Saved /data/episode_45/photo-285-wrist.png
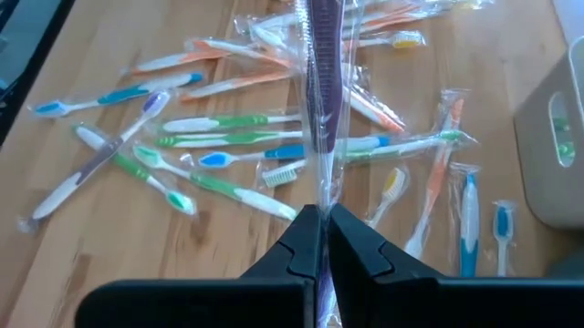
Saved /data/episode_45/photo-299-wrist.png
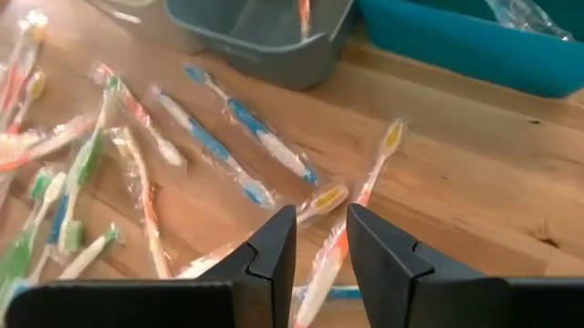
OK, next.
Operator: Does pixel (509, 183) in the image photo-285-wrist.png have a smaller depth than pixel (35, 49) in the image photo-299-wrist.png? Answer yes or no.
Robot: yes
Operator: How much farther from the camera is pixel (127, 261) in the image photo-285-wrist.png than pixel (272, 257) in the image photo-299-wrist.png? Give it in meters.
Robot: 0.201 m
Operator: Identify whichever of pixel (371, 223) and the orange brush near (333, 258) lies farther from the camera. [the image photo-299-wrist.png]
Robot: the orange brush near (333, 258)
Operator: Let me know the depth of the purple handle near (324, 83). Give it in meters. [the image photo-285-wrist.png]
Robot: 0.098 m
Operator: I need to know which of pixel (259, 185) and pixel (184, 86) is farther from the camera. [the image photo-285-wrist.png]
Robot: pixel (184, 86)
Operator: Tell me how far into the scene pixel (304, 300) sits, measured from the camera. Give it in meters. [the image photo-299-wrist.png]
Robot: 0.213 m
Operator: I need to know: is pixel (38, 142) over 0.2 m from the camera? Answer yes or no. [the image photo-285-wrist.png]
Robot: yes
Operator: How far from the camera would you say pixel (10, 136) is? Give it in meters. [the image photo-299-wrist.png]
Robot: 0.330 m
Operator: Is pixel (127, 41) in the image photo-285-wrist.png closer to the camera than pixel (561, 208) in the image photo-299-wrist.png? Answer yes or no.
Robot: no
